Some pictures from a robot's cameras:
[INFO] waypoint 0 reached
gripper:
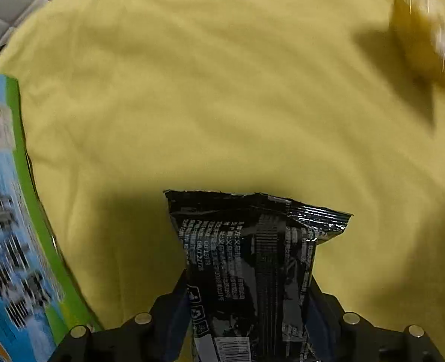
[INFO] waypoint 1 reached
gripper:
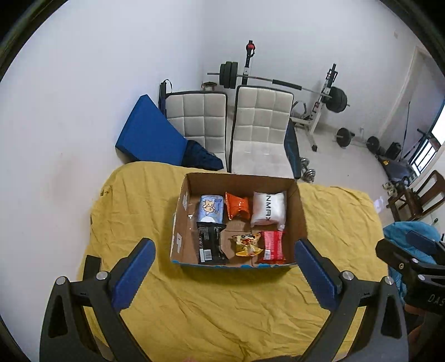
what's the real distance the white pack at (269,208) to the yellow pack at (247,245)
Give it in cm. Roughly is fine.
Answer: 12
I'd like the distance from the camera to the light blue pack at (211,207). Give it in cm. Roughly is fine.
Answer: 49
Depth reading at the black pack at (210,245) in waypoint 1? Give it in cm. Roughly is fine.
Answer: 43
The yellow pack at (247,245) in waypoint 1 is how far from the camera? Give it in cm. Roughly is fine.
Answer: 43
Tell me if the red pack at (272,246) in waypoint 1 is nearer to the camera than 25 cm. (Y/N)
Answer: N.
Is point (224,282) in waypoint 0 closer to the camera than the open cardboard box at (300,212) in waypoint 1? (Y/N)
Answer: Y.
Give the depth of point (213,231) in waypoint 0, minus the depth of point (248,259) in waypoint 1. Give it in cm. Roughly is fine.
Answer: -36
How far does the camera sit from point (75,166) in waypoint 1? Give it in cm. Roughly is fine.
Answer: 36
